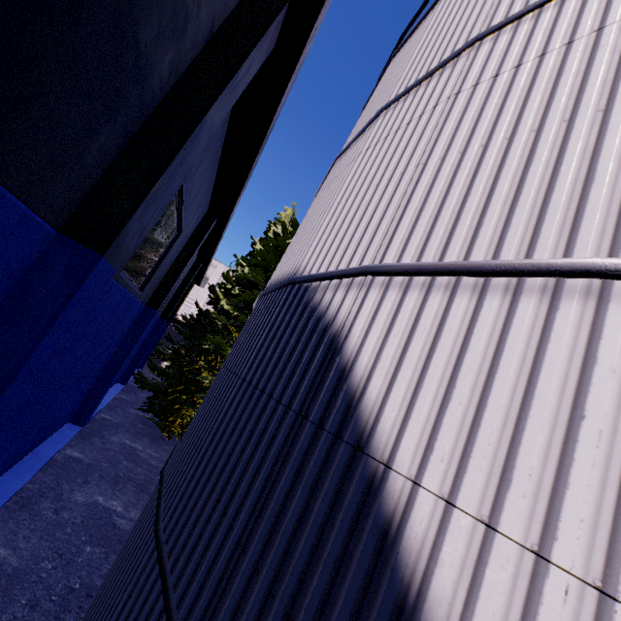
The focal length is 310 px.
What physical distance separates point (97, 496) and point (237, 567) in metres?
8.59

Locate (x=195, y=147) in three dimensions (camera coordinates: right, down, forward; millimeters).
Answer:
(-1752, -2476, 4730)

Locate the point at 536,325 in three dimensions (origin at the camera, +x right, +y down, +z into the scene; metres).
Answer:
(1.19, 0.08, 1.64)

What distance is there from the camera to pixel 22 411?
5973mm

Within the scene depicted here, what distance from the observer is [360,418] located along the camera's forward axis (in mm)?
2061

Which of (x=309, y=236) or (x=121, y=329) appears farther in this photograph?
(x=121, y=329)

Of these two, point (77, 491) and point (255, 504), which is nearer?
point (255, 504)

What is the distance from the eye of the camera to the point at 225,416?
344 cm

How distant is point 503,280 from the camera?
6.19ft

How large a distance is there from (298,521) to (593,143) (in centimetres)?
303

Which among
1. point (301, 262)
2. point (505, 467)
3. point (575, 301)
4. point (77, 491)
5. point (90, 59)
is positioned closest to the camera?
point (505, 467)

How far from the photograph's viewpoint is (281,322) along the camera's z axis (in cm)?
359

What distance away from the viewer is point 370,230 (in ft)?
10.2

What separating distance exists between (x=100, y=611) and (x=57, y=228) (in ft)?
14.4

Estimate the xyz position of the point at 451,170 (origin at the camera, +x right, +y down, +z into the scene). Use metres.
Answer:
(1.23, -1.22, 2.70)

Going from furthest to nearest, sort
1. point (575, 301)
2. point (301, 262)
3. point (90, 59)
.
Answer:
point (301, 262) → point (90, 59) → point (575, 301)

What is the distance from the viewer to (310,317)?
3121 millimetres

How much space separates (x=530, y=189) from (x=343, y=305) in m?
1.56

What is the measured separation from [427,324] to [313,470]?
49.0 inches

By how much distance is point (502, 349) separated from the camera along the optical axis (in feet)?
5.56

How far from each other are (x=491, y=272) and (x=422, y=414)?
983mm

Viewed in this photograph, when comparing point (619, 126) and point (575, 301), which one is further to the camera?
point (619, 126)

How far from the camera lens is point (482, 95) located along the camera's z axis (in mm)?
2932
